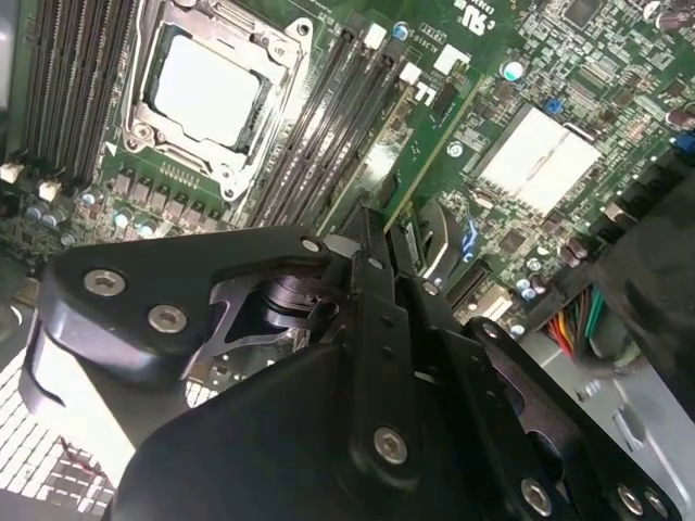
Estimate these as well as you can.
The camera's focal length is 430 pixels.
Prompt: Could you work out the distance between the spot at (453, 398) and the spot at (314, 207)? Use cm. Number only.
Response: 16.9

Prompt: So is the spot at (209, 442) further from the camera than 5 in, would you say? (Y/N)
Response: N.

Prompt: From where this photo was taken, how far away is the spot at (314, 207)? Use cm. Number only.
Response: 24.1

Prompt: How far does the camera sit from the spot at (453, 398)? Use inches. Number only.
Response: 3.4

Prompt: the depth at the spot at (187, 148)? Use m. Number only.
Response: 0.222

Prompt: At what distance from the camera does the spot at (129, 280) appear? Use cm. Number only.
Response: 7.7

